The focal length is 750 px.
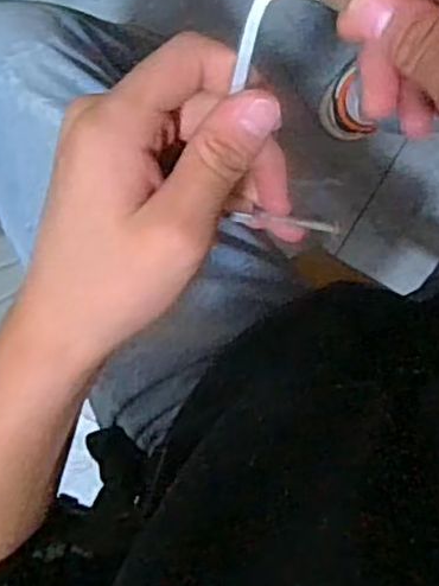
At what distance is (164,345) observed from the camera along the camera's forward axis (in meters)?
0.52

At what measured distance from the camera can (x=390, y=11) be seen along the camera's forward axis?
0.721 ft

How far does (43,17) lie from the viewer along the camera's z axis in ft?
1.77

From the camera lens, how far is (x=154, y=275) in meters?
0.26

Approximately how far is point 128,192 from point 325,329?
30.2cm

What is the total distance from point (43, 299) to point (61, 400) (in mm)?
38

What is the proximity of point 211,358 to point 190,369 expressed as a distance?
16 mm

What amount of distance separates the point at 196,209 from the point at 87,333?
59 mm

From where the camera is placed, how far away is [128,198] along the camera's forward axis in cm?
24.4

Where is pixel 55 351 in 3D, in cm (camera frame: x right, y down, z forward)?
(-5.6, 1.9, 27.2)

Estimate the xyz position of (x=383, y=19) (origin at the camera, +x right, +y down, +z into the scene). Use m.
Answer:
(0.052, -0.086, 0.222)

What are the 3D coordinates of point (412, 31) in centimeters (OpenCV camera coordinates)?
(5.9, -8.0, 21.6)

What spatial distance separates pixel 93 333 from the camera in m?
0.27

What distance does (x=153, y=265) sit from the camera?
25.3 cm

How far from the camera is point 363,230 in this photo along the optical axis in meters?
1.00

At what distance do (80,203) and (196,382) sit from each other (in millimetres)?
281

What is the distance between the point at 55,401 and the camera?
0.28 meters

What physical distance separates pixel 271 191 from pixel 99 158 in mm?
73
